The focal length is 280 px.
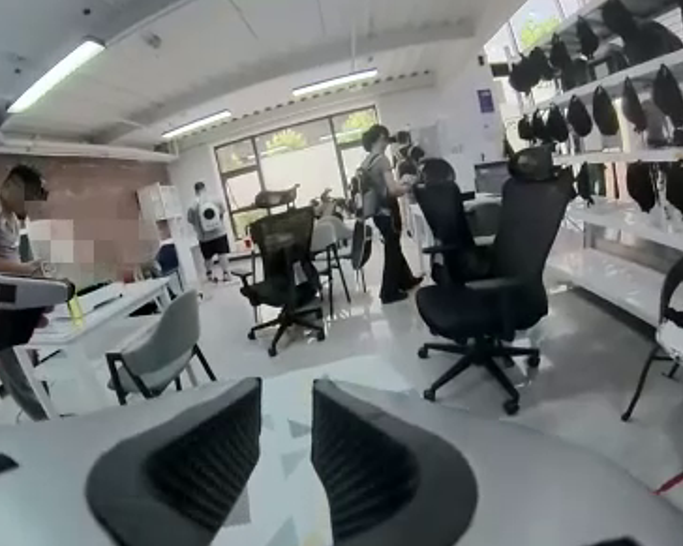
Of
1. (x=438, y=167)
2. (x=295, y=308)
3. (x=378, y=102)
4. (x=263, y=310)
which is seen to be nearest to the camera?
(x=438, y=167)

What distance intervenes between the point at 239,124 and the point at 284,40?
2154 mm

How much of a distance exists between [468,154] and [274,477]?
553.6 cm

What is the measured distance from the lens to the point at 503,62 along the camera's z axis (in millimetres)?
4430

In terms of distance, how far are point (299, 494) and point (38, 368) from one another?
1537 millimetres

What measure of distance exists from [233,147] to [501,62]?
212.21 inches

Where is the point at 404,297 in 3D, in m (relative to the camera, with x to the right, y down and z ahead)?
(0.573, 0.223, 2.608)

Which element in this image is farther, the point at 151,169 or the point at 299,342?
the point at 151,169

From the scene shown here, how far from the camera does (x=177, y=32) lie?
5.755 feet

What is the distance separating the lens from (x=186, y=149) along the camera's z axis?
4.32m

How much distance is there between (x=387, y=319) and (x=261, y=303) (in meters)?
1.00

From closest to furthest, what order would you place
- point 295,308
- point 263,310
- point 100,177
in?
1. point 295,308
2. point 263,310
3. point 100,177

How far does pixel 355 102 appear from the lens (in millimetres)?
4339

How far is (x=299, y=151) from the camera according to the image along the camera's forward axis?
4.49 m

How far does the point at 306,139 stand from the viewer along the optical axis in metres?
4.45

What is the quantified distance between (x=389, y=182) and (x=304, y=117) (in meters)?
2.95

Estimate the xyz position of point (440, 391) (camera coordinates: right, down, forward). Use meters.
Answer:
(0.525, 0.617, 1.450)

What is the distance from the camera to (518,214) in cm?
132.2

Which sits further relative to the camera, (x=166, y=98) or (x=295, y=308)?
(x=166, y=98)

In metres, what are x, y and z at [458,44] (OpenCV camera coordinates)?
(1.826, -3.183, 3.278)

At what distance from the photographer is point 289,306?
1.95m

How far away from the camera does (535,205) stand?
1185 mm

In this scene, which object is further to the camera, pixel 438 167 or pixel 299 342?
pixel 299 342
